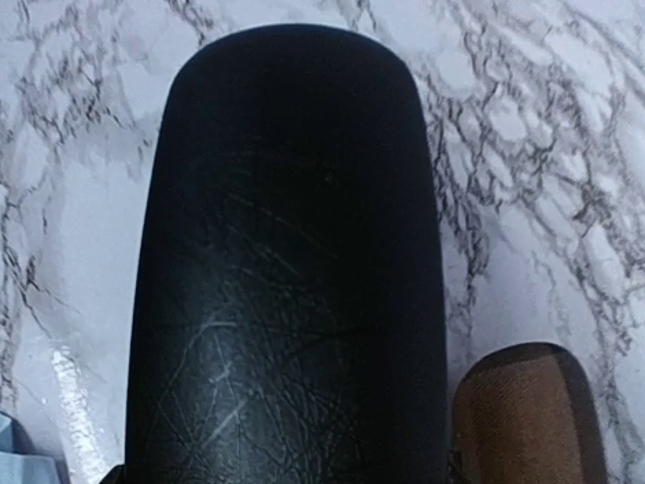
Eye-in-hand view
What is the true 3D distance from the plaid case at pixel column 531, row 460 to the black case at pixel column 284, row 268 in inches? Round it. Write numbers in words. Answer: Five inches.
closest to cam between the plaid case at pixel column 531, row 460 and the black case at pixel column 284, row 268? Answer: The black case.
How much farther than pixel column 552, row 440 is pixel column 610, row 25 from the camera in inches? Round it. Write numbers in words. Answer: Six inches.
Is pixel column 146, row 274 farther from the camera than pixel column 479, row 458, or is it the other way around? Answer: Pixel column 479, row 458.
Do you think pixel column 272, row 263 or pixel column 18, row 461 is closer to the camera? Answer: Pixel column 272, row 263.
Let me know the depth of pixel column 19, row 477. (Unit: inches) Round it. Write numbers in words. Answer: Six inches.
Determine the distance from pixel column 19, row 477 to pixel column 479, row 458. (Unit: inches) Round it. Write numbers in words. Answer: Seven inches.
